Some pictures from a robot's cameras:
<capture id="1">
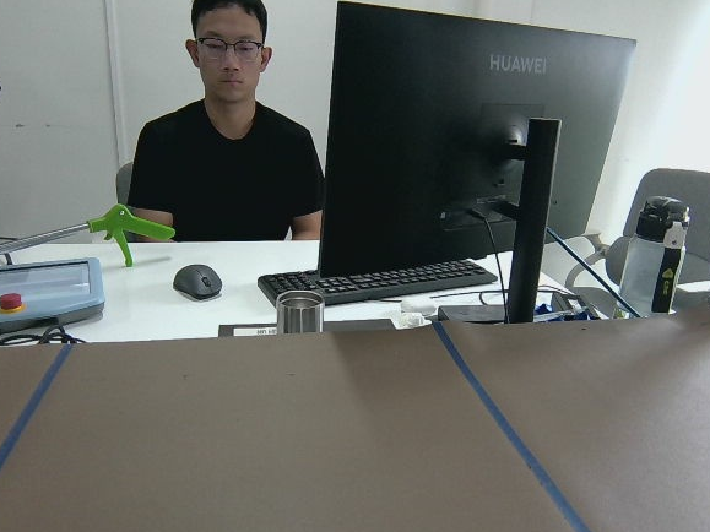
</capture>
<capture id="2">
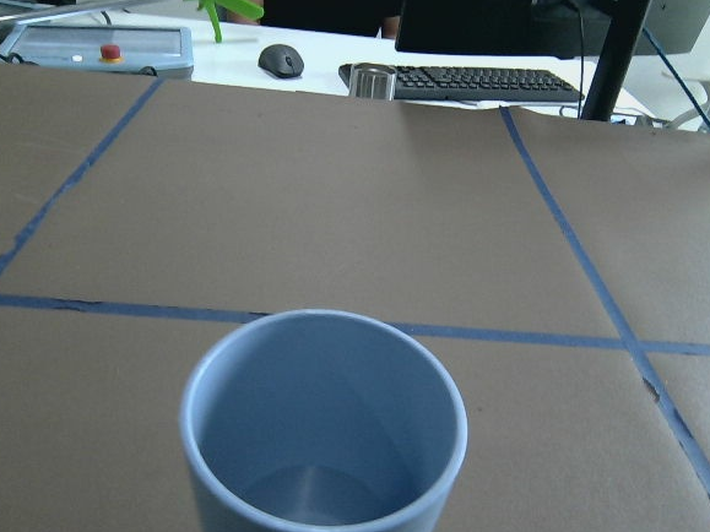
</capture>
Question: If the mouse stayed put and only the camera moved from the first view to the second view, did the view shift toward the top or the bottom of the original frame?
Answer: the bottom

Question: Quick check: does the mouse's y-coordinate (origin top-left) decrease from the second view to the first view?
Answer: no

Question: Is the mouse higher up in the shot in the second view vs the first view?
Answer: yes

